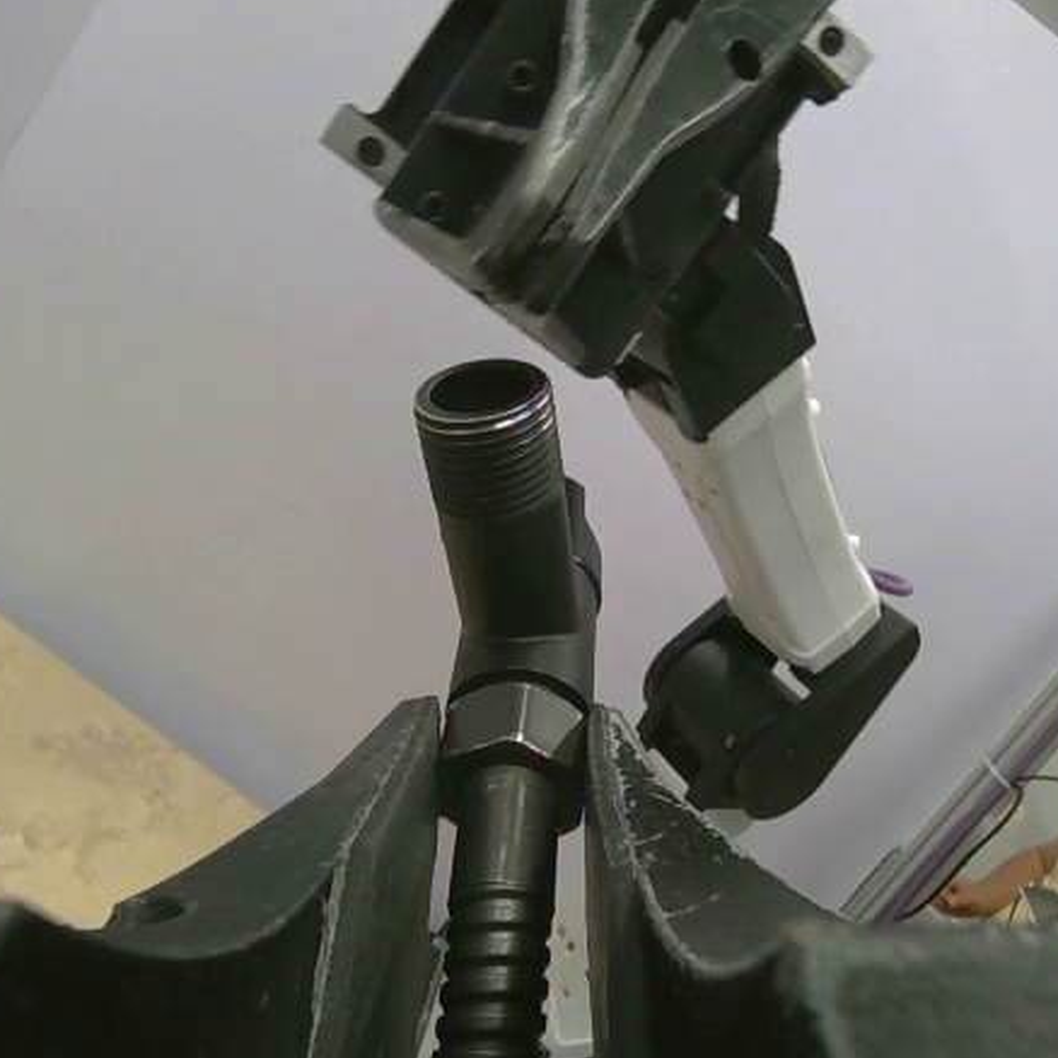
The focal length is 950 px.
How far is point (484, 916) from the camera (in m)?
0.116
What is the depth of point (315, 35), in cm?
79.6
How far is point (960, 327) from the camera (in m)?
0.780
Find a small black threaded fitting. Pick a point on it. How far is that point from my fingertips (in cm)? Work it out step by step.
Where the fingertips would meet: pixel (508, 719), depth ≈ 14.8 cm
Small black threaded fitting: pixel (484, 411), depth ≈ 14.4 cm
Forward = object depth − fingertip depth = 14.4 − 14.8 = -0.4 cm
Right of the fingertips ≈ -0.4 cm
Down from the fingertips ≈ -4.8 cm
Distance = √(forward² + right² + down²) = √((-0.4)² + (-0.4)² + (-4.8)²) = 4.8 cm
